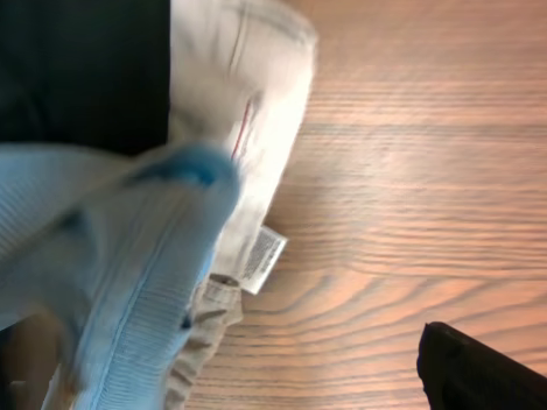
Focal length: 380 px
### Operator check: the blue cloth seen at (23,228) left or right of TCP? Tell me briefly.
Confirmed: left.

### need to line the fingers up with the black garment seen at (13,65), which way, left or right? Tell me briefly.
Left, that's it.

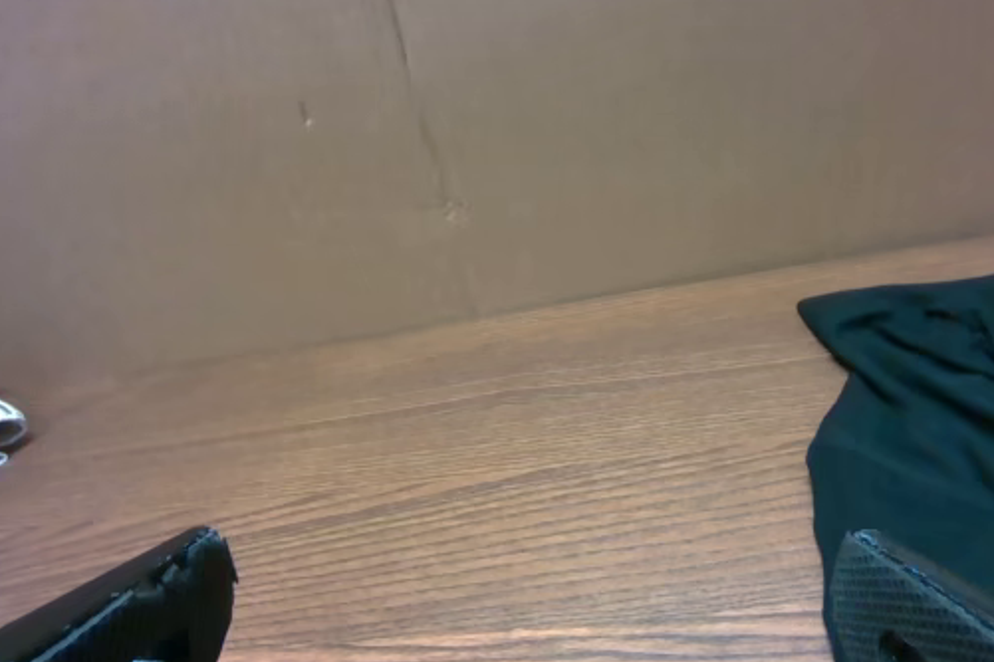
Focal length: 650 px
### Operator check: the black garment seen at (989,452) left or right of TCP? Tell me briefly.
Confirmed: right.

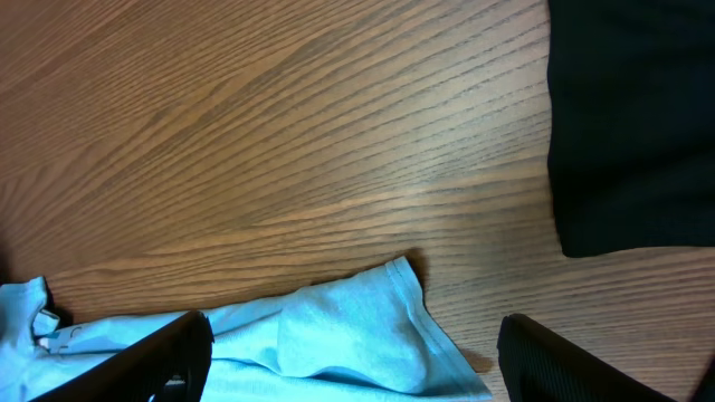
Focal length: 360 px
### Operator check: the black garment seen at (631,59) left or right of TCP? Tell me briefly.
Confirmed: right.

